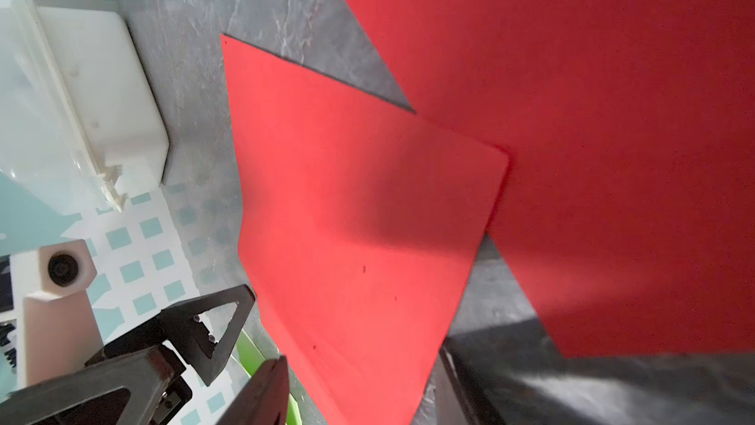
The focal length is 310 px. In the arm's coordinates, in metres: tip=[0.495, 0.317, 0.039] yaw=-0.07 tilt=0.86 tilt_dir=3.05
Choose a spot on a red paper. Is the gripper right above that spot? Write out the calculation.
Red paper: at (371, 192)
Spot straight below the gripper: (409, 342)
Offset right in the picture ≈ -0.019 m
Offset up in the picture ≈ 0.048 m
Picture right, in the arm's axes = (cos(yaw), sin(yaw)) = (cos(-0.07), sin(-0.07)) = (0.998, -0.070)
Picture up, in the arm's axes = (-sin(yaw), cos(yaw)) = (0.070, 0.998)
Move = offset right · picture right + offset up · picture up = -0.019 · (0.998, -0.070) + 0.048 · (0.070, 0.998) = (-0.016, 0.049) m
New position = tip + move = (0.495, 0.317) + (-0.016, 0.049) = (0.479, 0.366) m
Length of the move = √((-0.016)² + 0.049²) = 0.052 m
Lined up (within 0.02 m)? 0.052 ≥ 0.02, so no
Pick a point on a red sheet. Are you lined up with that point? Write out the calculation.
Red sheet: at (612, 59)
Spot straight below the gripper: (409, 342)
Offset right in the picture ≈ 0.034 m
Offset up in the picture ≈ 0.087 m
Picture right, in the arm's axes = (cos(yaw), sin(yaw)) = (cos(-0.07), sin(-0.07)) = (0.998, -0.070)
Picture up, in the arm's axes = (-sin(yaw), cos(yaw)) = (0.070, 0.998)
Move = offset right · picture right + offset up · picture up = 0.034 · (0.998, -0.070) + 0.087 · (0.070, 0.998) = (0.040, 0.084) m
New position = tip + move = (0.495, 0.317) + (0.040, 0.084) = (0.535, 0.401) m
Length of the move = √(0.040² + 0.084²) = 0.093 m
Lined up (within 0.02 m)? 0.093 ≥ 0.02, so no
